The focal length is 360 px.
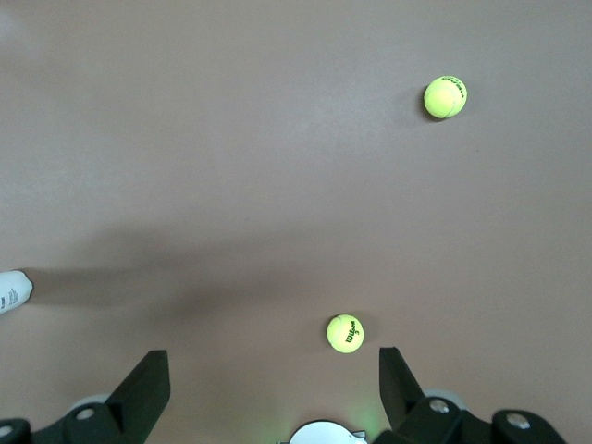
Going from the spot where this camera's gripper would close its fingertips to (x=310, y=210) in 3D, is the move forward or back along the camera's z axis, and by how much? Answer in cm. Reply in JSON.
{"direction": "forward", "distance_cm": 49.7}

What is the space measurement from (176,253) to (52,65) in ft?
1.305

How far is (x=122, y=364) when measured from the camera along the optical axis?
723 millimetres

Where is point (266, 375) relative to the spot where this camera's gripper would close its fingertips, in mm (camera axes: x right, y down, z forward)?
(-53, 246, 556)

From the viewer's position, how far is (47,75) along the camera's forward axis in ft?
2.066

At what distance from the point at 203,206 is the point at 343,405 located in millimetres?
490

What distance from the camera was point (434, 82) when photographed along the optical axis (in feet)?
1.912

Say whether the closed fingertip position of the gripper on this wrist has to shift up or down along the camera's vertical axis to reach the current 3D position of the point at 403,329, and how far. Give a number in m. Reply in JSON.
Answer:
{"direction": "down", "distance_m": 0.148}

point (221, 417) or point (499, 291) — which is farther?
point (221, 417)

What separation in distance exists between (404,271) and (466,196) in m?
0.177

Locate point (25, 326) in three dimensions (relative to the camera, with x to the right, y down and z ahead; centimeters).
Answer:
(-54.8, 20.6, 71.2)

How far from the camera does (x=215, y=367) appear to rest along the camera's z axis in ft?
2.361

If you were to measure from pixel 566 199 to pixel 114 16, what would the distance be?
866 millimetres

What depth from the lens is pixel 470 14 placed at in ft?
1.961

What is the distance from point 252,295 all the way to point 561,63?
68.4cm

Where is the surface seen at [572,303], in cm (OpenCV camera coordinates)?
(52.5, 15.4, 68.0)

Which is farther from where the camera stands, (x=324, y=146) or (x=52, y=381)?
(x=52, y=381)

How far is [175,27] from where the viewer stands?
61.2cm

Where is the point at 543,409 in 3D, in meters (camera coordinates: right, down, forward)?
(0.496, 0.377, 0.718)

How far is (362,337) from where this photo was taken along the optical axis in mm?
651

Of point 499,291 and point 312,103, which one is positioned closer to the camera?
point 312,103

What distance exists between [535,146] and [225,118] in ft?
1.818

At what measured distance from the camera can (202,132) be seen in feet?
2.104

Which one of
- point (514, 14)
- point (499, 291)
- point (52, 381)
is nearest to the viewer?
point (514, 14)

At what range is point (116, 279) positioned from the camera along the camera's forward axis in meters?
0.692

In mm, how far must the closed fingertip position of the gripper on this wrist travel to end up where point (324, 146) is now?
519

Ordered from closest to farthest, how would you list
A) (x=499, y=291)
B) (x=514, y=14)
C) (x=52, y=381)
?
(x=514, y=14) → (x=499, y=291) → (x=52, y=381)
